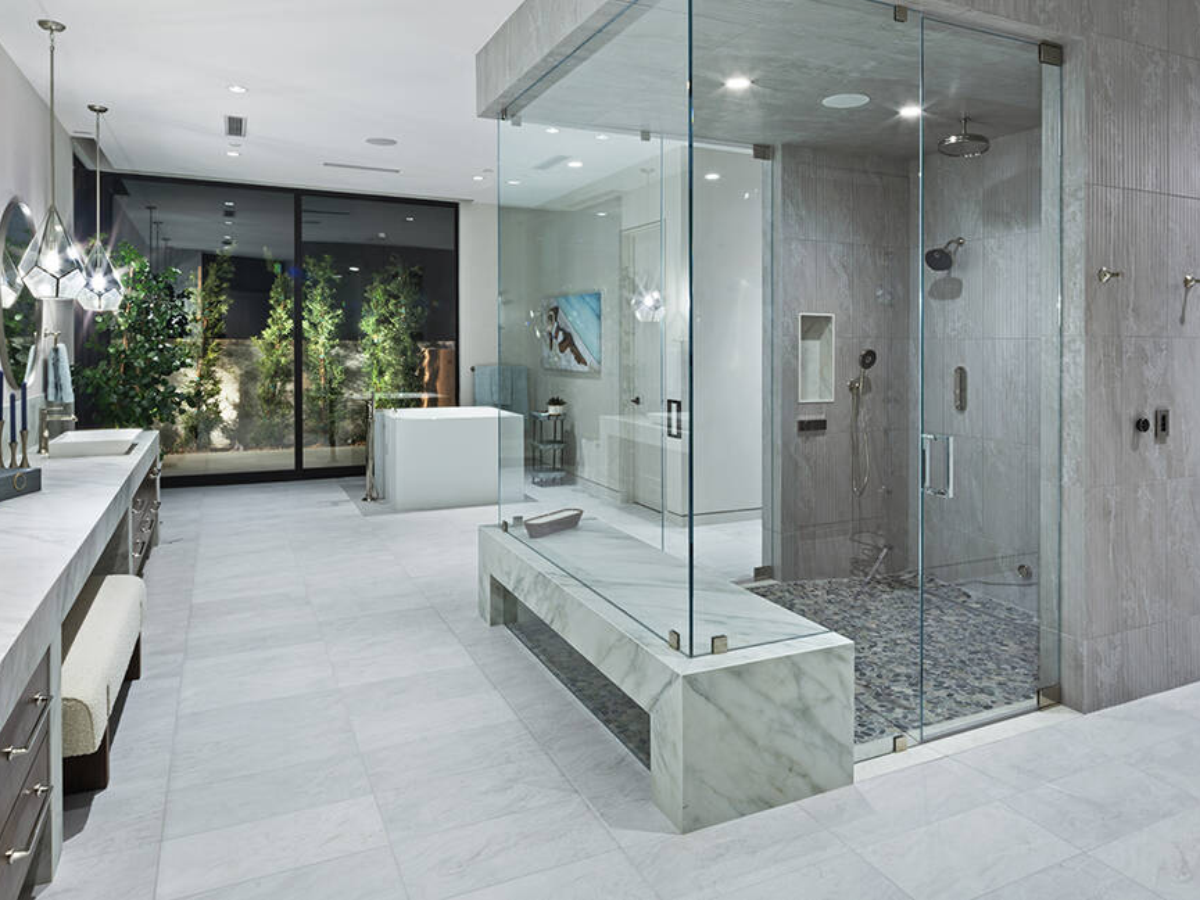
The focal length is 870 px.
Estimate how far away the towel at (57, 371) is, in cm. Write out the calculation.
Endpoints: (56, 342), (60, 406)
True size ~ 35.8 cm
Size in the image = sqrt((60 - 56)**2 + (406 - 342)**2) = 64 px
Depth = focal length * true size / size in the image = 870 * 35.8 / 64 = 486.7 cm
